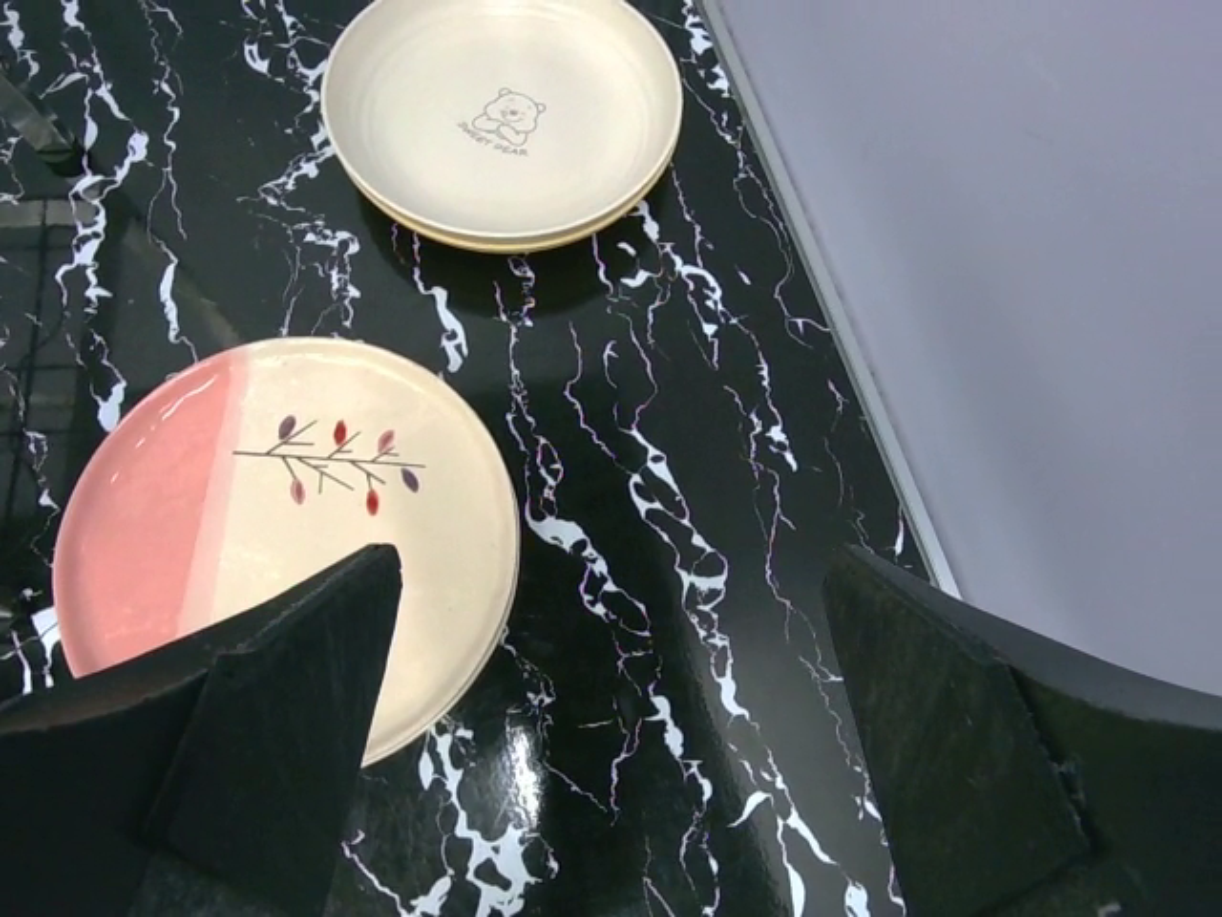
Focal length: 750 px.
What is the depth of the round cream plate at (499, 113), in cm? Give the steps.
Real size ≈ 19.2 cm
Edge pixels: (327, 125), (678, 125)
Size in the image = 678 − 327 = 351 px
Depth = focal length × real size / size in the image = 750 × 19.2 / 351 = 41.0 cm
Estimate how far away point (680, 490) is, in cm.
39.1
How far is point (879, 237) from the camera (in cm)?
40.2
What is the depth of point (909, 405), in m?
0.407
